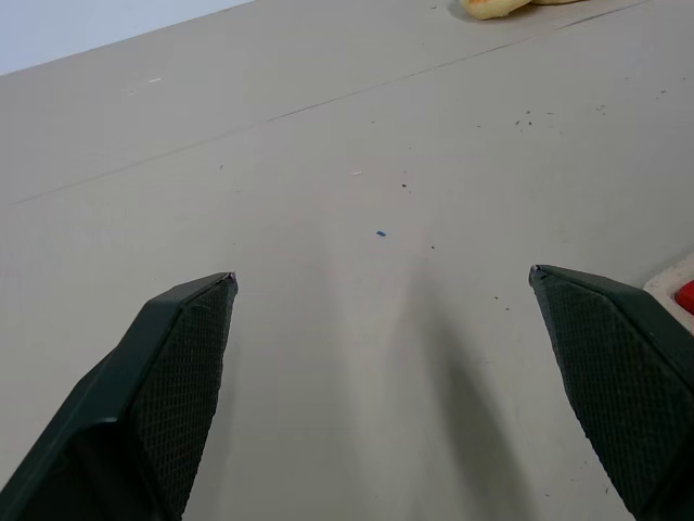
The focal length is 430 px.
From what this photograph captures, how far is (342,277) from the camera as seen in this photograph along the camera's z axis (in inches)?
7.43

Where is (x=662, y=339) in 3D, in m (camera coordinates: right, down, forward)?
(0.046, 0.012, 0.063)

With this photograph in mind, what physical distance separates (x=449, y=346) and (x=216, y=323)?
0.093m

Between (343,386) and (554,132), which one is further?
(554,132)

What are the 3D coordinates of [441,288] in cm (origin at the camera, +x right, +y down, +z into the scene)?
(3.7, 1.1, 17.4)

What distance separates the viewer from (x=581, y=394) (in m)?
0.082

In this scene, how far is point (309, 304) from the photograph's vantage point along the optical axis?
180 millimetres

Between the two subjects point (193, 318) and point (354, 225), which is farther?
point (354, 225)

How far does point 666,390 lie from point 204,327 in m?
0.075

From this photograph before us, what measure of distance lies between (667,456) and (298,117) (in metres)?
0.303

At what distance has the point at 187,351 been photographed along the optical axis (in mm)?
72

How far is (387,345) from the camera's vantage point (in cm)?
15.9

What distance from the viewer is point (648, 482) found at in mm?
64

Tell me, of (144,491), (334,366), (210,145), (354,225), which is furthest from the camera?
(210,145)

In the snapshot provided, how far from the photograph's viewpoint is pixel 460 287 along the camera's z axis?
17.2 cm

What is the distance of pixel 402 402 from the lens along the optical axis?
143 millimetres

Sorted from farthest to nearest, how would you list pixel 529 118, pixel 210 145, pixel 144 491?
pixel 210 145
pixel 529 118
pixel 144 491

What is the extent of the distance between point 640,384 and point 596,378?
0.012 metres

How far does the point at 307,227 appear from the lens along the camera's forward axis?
0.721 ft

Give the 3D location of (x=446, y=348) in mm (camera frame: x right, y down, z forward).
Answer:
(34, 31, 153)

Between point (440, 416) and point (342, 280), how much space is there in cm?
7.3

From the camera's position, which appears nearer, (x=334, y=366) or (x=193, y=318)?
(x=193, y=318)
